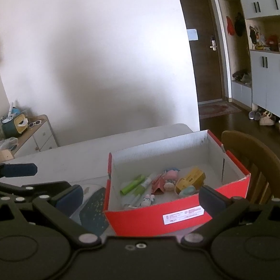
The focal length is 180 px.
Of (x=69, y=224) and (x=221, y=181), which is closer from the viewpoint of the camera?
(x=69, y=224)

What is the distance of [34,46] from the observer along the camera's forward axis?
43.02 inches

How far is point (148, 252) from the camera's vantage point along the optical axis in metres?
0.049

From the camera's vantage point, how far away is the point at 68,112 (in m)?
1.373

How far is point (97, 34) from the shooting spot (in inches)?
44.27

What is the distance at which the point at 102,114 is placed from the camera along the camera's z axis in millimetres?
1409

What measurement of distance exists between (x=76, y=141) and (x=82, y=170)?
960 mm

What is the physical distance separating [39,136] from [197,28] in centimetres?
278.2

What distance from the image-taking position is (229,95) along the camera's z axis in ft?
9.208

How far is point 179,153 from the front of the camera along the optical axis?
18.74 inches

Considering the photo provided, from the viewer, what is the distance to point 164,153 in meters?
0.473

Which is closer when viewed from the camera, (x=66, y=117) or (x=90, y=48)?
(x=90, y=48)

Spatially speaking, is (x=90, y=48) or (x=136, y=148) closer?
(x=136, y=148)

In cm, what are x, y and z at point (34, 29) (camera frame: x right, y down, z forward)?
(-84.0, -87.9, 102.8)

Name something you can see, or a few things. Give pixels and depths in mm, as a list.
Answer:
- round dark blue patterned mat (93, 209): 430 mm
- wooden chair (263, 164): 438 mm
- green marker (132, 185): 456 mm
- yellow toy (193, 178): 384 mm
- low dresser (35, 135): 1136 mm

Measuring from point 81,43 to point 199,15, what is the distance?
7.556 ft

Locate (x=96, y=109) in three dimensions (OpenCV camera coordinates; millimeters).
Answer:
(-350, -241, 1389)

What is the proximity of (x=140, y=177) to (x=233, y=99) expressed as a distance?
2931 millimetres
